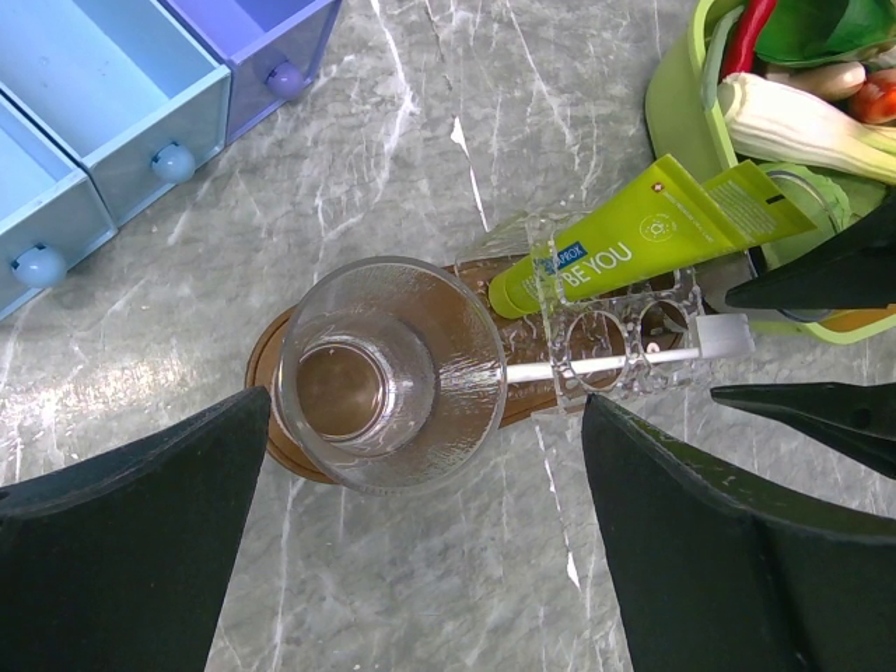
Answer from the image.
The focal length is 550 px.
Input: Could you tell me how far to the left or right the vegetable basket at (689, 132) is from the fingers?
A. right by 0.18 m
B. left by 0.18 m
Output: A
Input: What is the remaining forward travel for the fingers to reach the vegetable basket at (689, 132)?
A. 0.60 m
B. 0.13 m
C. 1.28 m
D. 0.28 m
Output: D
